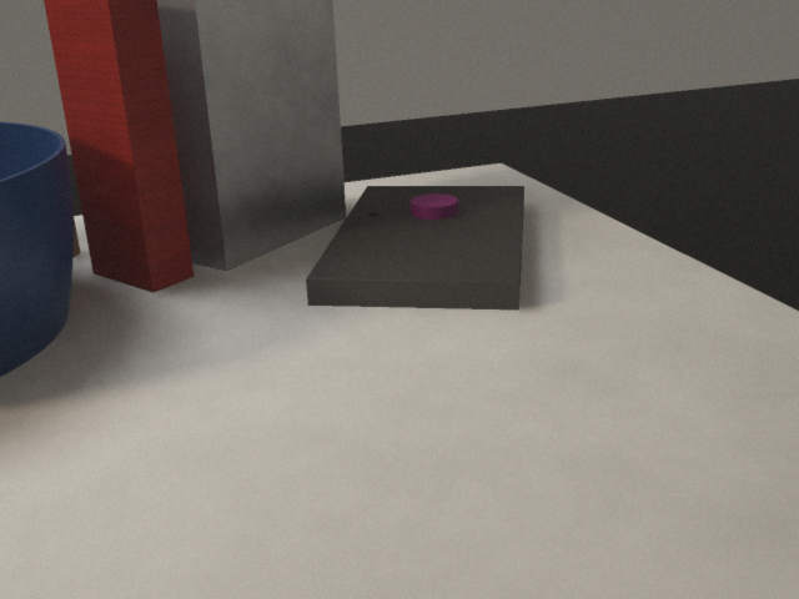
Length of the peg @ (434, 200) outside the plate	9 mm
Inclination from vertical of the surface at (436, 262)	90°
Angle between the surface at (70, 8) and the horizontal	90°
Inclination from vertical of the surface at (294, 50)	0°
